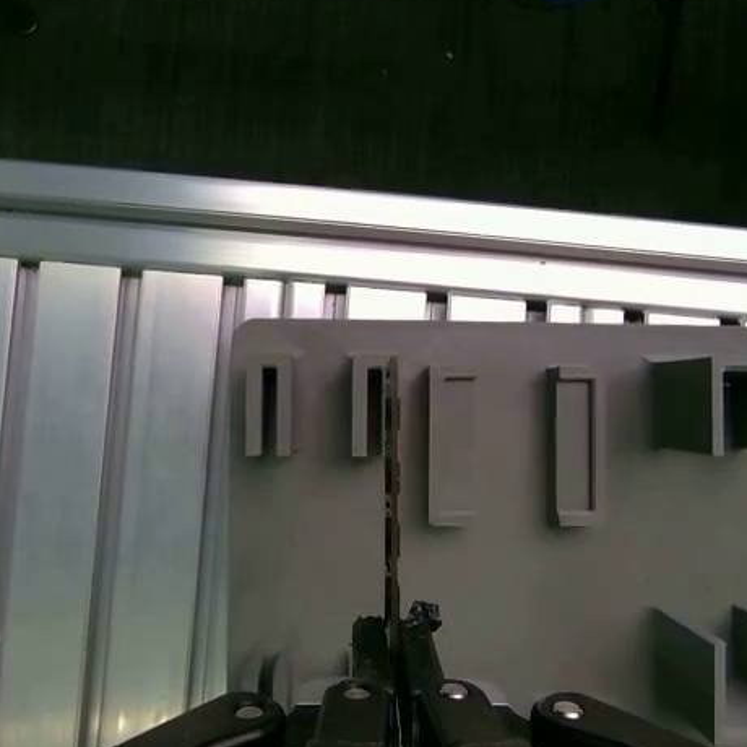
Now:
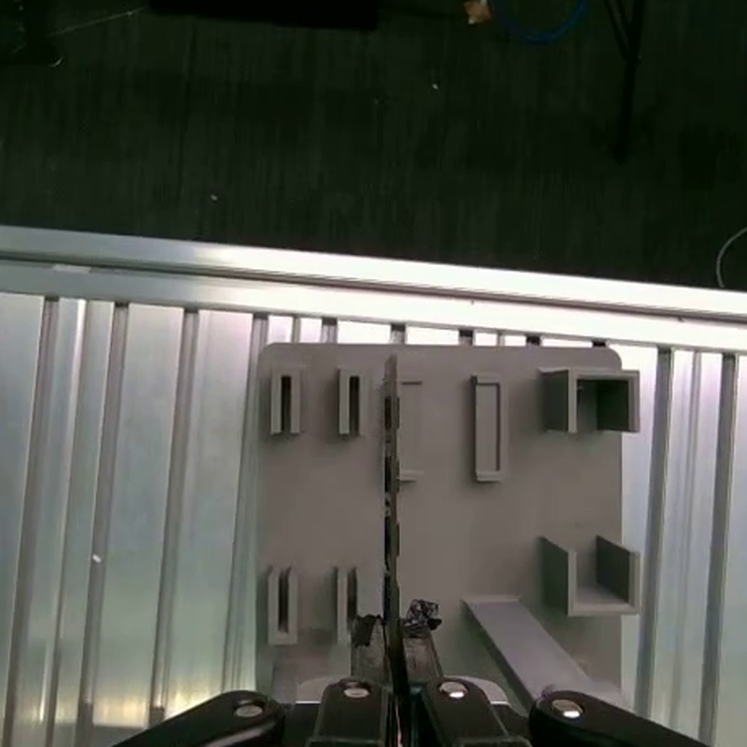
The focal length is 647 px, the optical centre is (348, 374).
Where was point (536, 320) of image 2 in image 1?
[638, 288]
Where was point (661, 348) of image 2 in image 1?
out of view
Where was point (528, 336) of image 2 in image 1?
[626, 311]
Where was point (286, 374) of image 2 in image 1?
[270, 365]
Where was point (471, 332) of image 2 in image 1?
[544, 304]
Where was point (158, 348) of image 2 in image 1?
[82, 327]
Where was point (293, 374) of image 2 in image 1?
[280, 365]
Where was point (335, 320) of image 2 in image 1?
[344, 286]
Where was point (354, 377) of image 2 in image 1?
[375, 370]
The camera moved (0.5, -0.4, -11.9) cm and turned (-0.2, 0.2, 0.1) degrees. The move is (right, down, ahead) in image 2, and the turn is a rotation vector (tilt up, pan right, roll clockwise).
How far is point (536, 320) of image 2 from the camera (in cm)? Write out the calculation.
Match in image 1: (638, 288)
Lens distortion: small
With the camera's turn undone = (638, 288) rotated by (0.2, -0.2, -0.1) degrees = (635, 285)
Parallax in x = 635 - 536 = 99 px
Pixels from centre = 635 - 348 = 287 px
Depth = (focal length * move right - pixels from centre * move ahead) / parallax = (647 * 0.5 - 287 * (-11.9)) / 99 = (323.5 - (-3415.3)) / 99 = 3738.8 / 99 = 37.8 cm
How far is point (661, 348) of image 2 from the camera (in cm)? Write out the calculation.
Match in image 1: out of view, so can't triangulate
Depth by eye: about 37.8 cm
